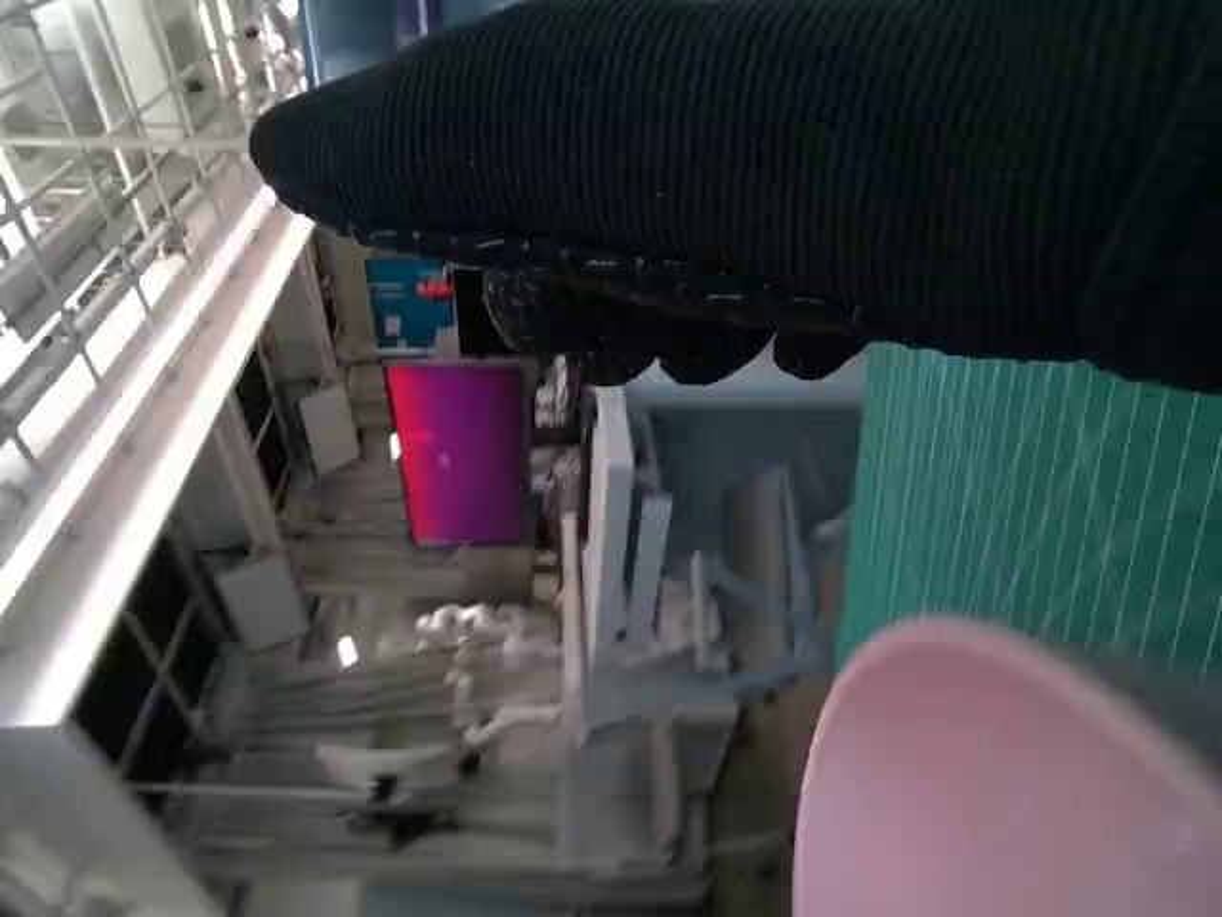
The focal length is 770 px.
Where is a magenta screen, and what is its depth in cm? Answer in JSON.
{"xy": [459, 449], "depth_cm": 189.8}
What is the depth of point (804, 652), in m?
1.34
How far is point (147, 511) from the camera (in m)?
3.23
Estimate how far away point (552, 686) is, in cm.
436.6
